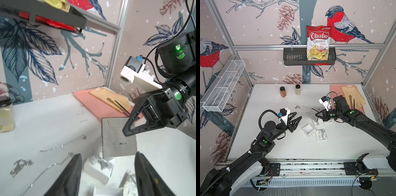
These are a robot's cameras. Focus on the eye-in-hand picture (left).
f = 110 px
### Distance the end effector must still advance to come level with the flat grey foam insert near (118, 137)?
The flat grey foam insert near (118, 137) is 9.3 centimeters ahead.

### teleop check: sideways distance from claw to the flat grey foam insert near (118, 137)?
Approximately 2.0 centimeters right.

